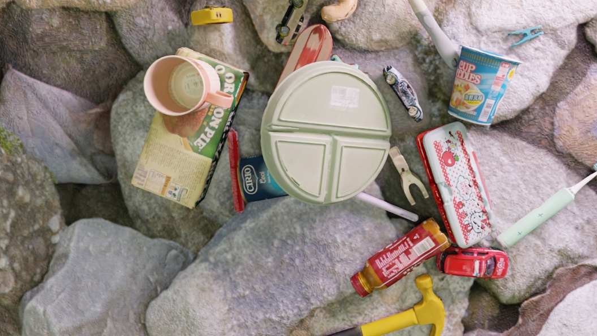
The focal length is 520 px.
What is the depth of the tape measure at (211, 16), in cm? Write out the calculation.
Opposite edges: (190, 17), (233, 13)
Real span ≈ 6.8 cm
Apparent span = √((233 − 190)² + (17 − 13)²) = 43 px
Distance from the camera = focal length × real span / apparent span = 520 × 6.8 / 43 = 82.2 cm
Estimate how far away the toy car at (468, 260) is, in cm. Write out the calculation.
Opposite edges: (436, 260), (508, 264)
Real span ≈ 12.2 cm
Apparent span = √((508 − 436)² + (264 − 260)²) = 72 px
Distance from the camera = focal length × real span / apparent span = 520 × 12.2 / 72 = 88.1 cm
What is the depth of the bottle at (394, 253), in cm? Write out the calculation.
Opposite edges: (354, 288), (440, 231)
Real span ≈ 17.4 cm
Apparent span = √((440 − 354)² + (288 − 231)²) = 103 px
Distance from the camera = focal length × real span / apparent span = 520 × 17.4 / 103 = 87.8 cm
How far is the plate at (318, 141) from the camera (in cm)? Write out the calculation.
Opposite edges: (325, 61), (325, 204)
Real span ≈ 22.3 cm
Apparent span = 204 − 61 = 143 px
Distance from the camera = focal length × real span / apparent span = 520 × 22.3 / 143 = 81.1 cm
